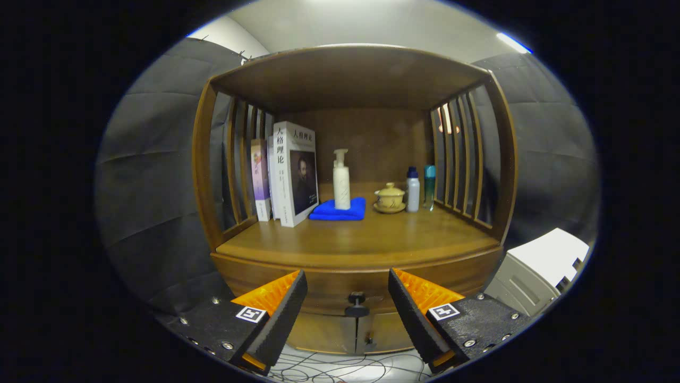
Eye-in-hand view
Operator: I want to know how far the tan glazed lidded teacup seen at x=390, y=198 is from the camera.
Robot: 43.8cm.
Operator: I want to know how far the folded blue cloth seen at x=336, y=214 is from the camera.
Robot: 42.9cm.
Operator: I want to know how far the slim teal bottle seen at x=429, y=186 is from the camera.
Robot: 46.1cm.
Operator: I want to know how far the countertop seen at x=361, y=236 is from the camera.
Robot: 32.8cm.
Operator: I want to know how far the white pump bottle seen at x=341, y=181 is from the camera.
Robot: 45.4cm.
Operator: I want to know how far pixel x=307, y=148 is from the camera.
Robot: 43.5cm.
